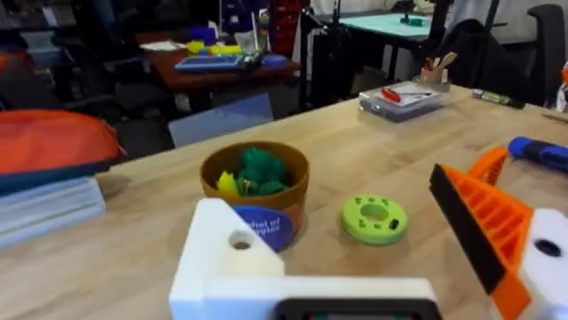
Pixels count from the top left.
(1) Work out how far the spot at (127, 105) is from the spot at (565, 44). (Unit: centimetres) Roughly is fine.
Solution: 235cm
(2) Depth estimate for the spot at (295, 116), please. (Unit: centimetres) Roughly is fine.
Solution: 80cm
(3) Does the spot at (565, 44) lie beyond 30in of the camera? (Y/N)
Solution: Y
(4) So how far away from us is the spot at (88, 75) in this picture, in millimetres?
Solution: 1881mm
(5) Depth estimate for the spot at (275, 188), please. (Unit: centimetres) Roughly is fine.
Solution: 37cm
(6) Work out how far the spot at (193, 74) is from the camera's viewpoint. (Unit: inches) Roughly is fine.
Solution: 60in
